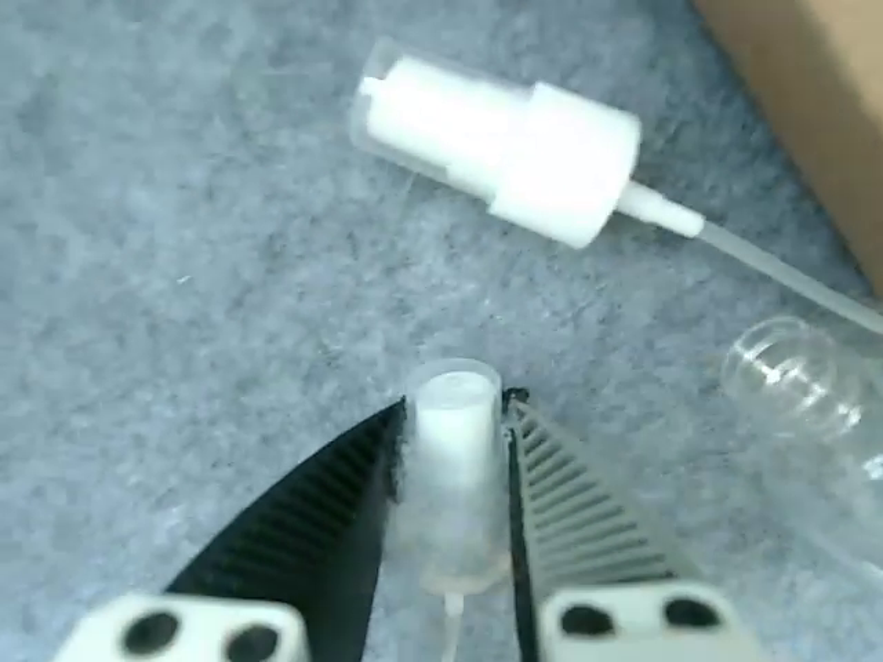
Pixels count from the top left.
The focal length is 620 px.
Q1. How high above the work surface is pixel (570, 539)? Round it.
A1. about 0.04m

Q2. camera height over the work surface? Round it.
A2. about 0.11m

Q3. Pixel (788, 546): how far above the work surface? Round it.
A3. about 0.00m

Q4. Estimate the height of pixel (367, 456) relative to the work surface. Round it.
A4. about 0.02m

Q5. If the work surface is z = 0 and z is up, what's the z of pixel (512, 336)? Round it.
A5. about 0.00m

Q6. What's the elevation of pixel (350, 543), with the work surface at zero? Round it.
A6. about 0.04m

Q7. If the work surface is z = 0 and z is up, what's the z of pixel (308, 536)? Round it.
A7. about 0.04m

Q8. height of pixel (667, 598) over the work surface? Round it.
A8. about 0.06m

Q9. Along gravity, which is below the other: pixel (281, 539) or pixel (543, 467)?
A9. pixel (543, 467)

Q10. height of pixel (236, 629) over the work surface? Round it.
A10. about 0.06m

